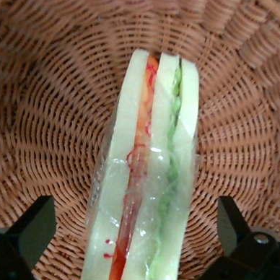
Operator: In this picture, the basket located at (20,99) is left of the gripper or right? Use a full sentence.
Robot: To bring the tool in line with the basket located at (20,99), nudge it left.
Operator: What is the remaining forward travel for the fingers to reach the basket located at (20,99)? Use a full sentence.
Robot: Along the gripper's pointing direction, the basket located at (20,99) lies ahead of the fingertips by 73 millimetres.
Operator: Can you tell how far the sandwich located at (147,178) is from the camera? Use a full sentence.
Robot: Measured from the camera, the sandwich located at (147,178) is 155 millimetres away.
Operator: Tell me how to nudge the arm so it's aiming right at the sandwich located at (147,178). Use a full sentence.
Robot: To point right at the sandwich located at (147,178), I need to shift 2 millimetres right and 19 millimetres up.
